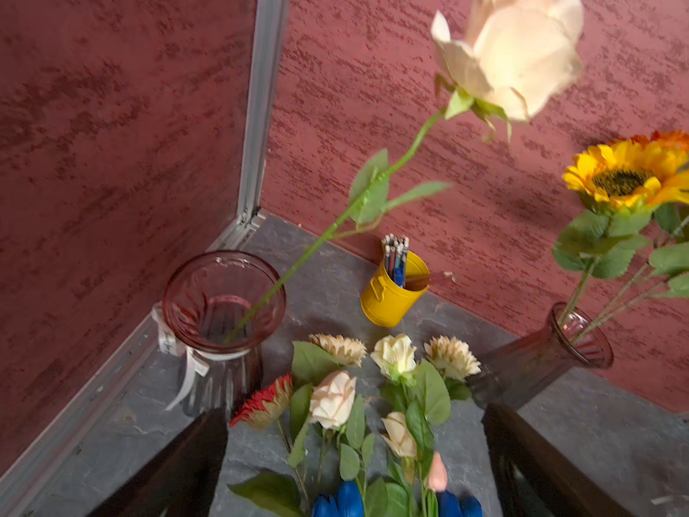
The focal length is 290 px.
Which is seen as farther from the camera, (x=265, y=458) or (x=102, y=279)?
(x=265, y=458)

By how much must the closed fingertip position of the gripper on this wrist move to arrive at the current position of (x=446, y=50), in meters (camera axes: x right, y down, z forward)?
(0.056, -0.163, 0.070)

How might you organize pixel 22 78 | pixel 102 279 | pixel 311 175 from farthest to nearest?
1. pixel 311 175
2. pixel 102 279
3. pixel 22 78

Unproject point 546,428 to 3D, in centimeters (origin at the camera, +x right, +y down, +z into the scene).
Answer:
(38.7, 30.5, 54.3)

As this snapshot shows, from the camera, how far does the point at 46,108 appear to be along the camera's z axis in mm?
217

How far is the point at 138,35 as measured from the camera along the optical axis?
0.259 metres

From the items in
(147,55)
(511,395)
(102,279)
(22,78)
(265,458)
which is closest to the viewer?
(22,78)

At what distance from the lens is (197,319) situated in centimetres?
27.9

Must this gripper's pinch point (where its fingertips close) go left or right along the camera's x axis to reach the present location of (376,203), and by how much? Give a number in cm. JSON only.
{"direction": "right", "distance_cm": 2.1}

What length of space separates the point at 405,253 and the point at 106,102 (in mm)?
377

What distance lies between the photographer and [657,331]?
586 mm

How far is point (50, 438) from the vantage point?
344mm

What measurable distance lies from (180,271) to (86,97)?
14.8 cm

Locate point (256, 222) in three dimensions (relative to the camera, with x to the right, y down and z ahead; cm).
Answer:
(-18.5, -7.2, 62.0)

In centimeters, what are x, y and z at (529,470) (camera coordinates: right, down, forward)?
(4.7, 5.0, 7.2)

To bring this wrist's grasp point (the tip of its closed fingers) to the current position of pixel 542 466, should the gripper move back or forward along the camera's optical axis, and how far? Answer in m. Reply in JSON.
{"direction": "back", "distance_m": 0.029}

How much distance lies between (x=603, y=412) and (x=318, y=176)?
30.76 inches

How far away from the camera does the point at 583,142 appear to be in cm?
41.5

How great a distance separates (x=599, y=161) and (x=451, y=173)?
0.245 m

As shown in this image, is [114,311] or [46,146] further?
[114,311]

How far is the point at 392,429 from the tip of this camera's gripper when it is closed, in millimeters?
370

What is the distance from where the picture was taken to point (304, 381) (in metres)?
0.431

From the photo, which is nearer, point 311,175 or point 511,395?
point 511,395

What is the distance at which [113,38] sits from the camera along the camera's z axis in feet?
0.788

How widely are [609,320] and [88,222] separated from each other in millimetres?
892

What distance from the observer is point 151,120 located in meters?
0.314

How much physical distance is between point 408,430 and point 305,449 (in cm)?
14.4
